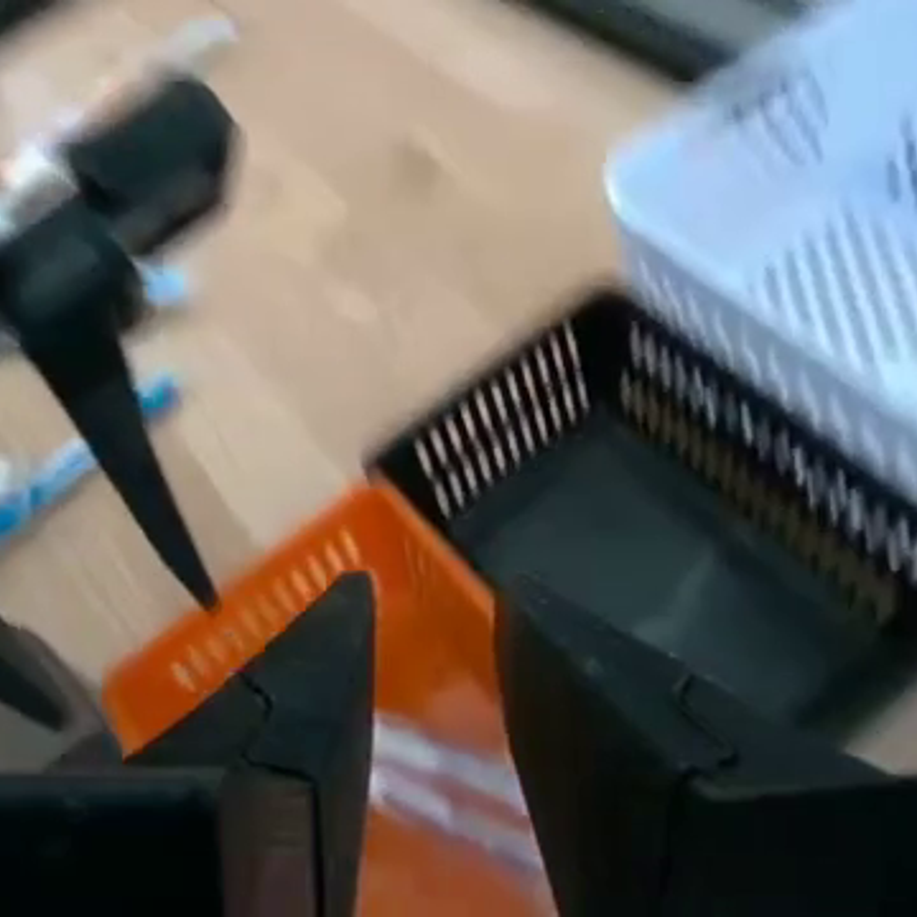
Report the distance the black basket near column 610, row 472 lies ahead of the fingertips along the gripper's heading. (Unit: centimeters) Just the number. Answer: 19
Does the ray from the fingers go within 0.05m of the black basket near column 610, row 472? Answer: No
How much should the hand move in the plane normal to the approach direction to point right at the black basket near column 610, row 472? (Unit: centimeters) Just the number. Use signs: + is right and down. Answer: 9, 6
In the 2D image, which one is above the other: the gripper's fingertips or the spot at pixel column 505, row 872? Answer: The gripper's fingertips
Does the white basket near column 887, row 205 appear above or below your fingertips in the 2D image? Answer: Above
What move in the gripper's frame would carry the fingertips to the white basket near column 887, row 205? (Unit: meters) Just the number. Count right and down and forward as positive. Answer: 0.21, -0.04, 0.25
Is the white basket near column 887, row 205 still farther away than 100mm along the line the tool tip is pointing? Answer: Yes
